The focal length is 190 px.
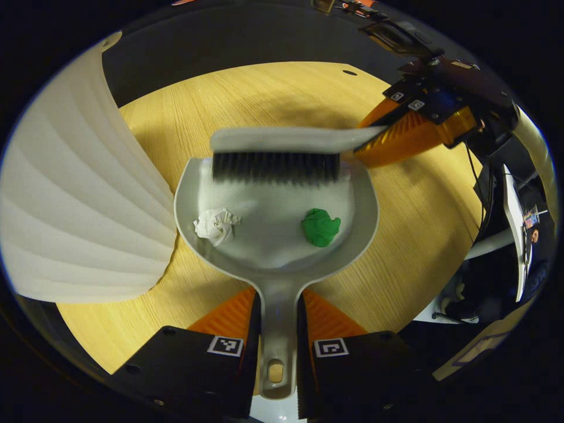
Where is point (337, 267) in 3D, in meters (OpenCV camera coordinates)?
(0.042, 0.047, 0.132)

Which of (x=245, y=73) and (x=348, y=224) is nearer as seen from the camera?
(x=348, y=224)

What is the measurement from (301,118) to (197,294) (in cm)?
25.7

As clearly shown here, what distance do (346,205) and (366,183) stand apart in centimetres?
3.1

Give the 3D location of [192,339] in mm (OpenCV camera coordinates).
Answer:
(-41, 68, 61)

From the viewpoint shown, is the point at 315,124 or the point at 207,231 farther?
the point at 315,124

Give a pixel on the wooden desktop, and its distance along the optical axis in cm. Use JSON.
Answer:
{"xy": [418, 194], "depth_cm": 19.3}

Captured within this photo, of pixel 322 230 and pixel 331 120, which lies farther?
pixel 331 120

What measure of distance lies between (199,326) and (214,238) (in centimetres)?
9.0

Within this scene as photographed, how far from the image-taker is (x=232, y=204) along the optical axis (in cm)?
17.0

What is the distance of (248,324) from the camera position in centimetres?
8.7

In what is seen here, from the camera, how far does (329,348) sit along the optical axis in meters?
0.061

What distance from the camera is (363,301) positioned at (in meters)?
0.141

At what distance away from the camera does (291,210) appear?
0.560ft

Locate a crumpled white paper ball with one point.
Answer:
(217,225)

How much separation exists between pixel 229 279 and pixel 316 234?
0.280 feet

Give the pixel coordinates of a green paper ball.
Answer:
(321,226)

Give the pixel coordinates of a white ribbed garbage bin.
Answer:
(77,205)

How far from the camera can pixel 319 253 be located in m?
0.156

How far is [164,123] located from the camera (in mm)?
206

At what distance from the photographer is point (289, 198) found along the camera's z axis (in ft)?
0.567

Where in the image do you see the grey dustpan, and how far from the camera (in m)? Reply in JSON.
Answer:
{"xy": [277, 247], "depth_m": 0.160}
